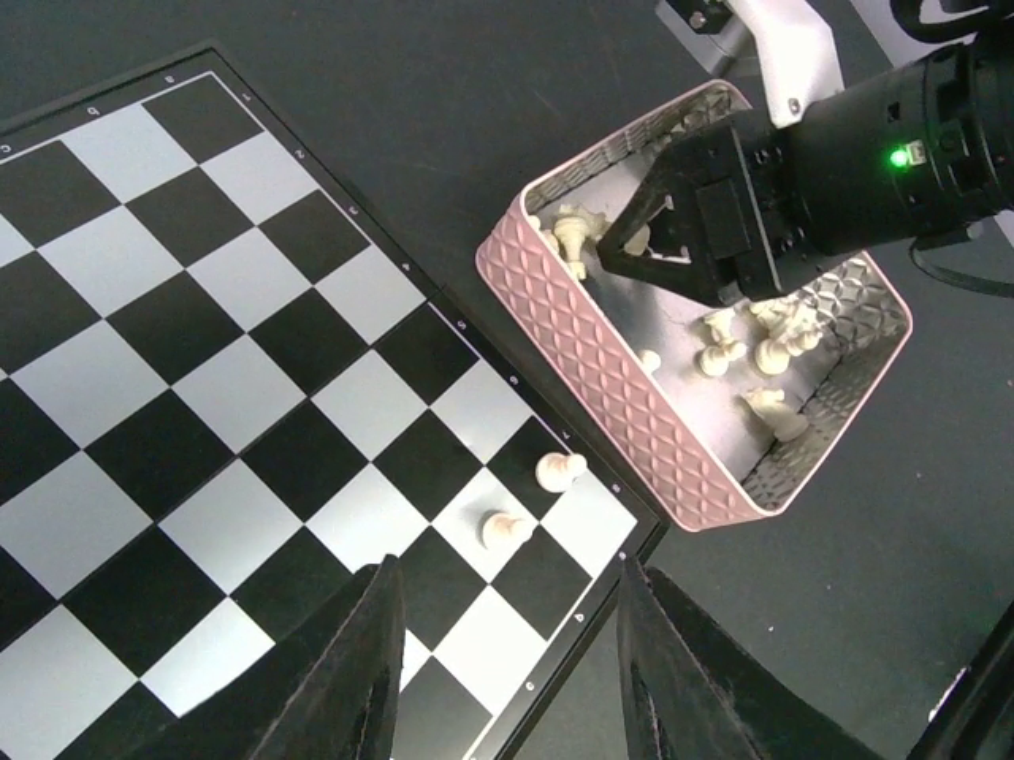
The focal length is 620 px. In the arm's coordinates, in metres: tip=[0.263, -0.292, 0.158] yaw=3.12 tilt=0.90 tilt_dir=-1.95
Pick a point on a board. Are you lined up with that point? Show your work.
Board: at (251, 407)
Spot straight below the gripper: (357, 614)
Error right in the image ≈ -0.043 m
Error up in the image ≈ 0.066 m
Image right, in the arm's axes = (cos(yaw), sin(yaw)) = (cos(3.12), sin(3.12)) = (-1.000, 0.022)
Image up, in the arm's axes = (-sin(yaw), cos(yaw)) = (-0.022, -1.000)
Move = error right × image right + error up × image up = -0.043 × (-1.000, 0.022) + 0.066 × (-0.022, -1.000) = (0.042, -0.067) m
Goal = tip + move = (0.263, -0.292) + (0.042, -0.067) = (0.305, -0.359) m
Distance to move = √(0.042² + (-0.067)²) = 0.079 m
Lined up (within 0.02 m)? 0.079 ≥ 0.02, so no
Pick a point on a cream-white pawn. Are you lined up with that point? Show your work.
Cream-white pawn: at (558, 471)
Spot straight below the gripper: (357, 614)
Error right in the image ≈ 0.071 m
Error up in the image ≈ 0.054 m
Image right, in the arm's axes = (cos(yaw), sin(yaw)) = (cos(3.12), sin(3.12)) = (-1.000, 0.022)
Image up, in the arm's axes = (-sin(yaw), cos(yaw)) = (-0.022, -1.000)
Move = error right × image right + error up × image up = 0.071 × (-1.000, 0.022) + 0.054 × (-0.022, -1.000) = (-0.072, -0.052) m
Goal = tip + move = (0.263, -0.292) + (-0.072, -0.052) = (0.191, -0.344) m
Distance to move = √((-0.072)² + (-0.052)²) = 0.089 m
Lined up (within 0.02 m)? 0.089 ≥ 0.02, so no
